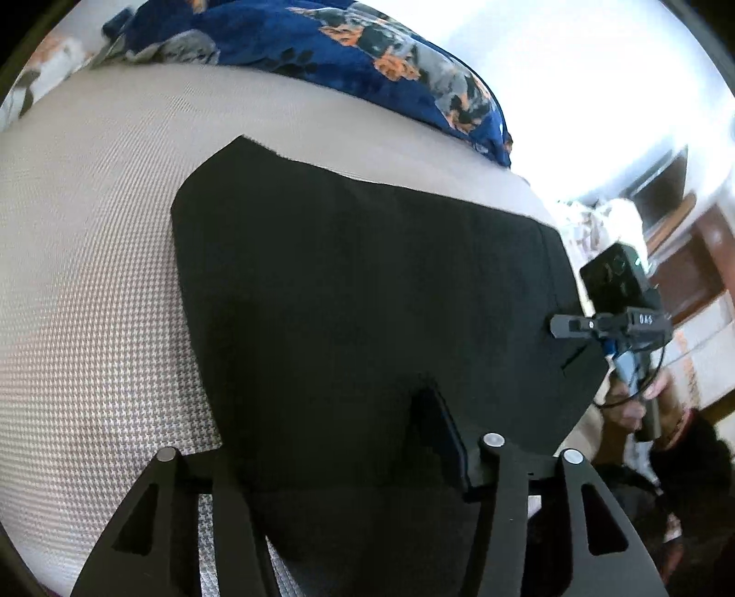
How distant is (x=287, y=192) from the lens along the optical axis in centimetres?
13.4

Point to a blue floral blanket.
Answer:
[367,55]

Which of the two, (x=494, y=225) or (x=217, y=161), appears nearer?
(x=217, y=161)

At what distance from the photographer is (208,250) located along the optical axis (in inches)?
4.28

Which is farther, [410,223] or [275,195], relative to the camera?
[410,223]

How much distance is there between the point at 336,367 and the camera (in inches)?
4.49

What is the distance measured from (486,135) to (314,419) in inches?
25.02

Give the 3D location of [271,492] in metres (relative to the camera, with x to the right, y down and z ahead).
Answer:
(-0.033, 0.062, 0.078)

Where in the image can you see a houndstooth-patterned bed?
(92, 299)

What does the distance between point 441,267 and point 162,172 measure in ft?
0.62

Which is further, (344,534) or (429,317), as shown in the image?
(429,317)

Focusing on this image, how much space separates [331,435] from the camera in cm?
10.2

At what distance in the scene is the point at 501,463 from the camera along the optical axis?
65 mm

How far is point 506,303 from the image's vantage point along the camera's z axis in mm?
170

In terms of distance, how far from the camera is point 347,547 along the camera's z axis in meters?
0.08

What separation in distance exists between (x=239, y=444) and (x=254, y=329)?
0.04 metres

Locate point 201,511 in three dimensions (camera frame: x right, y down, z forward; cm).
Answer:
(-6.5, 7.8, 7.5)

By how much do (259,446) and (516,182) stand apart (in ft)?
2.58

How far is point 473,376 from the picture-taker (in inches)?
5.64
